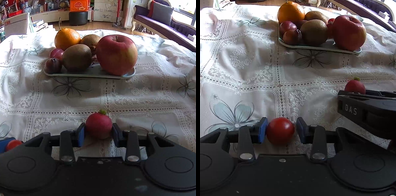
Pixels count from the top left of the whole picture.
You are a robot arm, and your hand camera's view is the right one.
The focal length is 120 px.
Q1. From the camera's point of view, which is nearer: the cloth at (242, 69) or the tomato at (280, 130)?
A1. the tomato

Q2. In this image, is the tomato at (280, 130) narrower than 2 inches? Answer yes or no.
A2. yes

